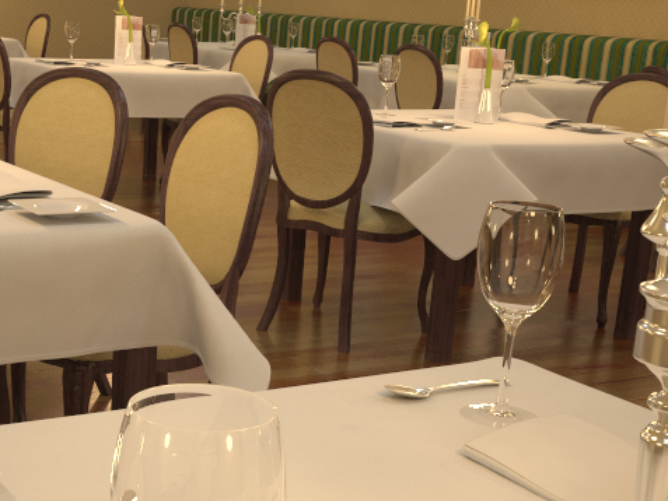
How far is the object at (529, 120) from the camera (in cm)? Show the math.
Edges: (498, 115), (570, 124)
True size ≈ 27.8 cm
Size in pixels = √((570 − 498)² + (124 − 115)²) = 73 px
Focal length ≈ 1240 px
Distance = focal length × true size ÷ size in pixels = 1240 × 27.8 ÷ 73 = 472.2 cm
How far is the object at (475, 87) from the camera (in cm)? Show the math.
Edges: (480, 47), (472, 121)
True size ≈ 28.8 cm
Size in pixels = √((480 − 472)² + (121 − 47)²) = 74 px
Distance = focal length × true size ÷ size in pixels = 1240 × 28.8 ÷ 74 = 482.6 cm
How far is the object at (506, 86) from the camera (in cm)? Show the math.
Edges: (509, 59), (499, 116)
True size ≈ 23.4 cm
Size in pixels = √((509 − 499)² + (116 − 59)²) = 58 px
Distance = focal length × true size ÷ size in pixels = 1240 × 23.4 ÷ 58 = 500.3 cm
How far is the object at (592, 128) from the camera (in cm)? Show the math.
Edges: (568, 125), (619, 132)
True size ≈ 19.1 cm
Size in pixels = √((619 − 568)² + (132 − 125)²) = 51 px
Distance = focal length × true size ÷ size in pixels = 1240 × 19.1 ÷ 51 = 464.4 cm
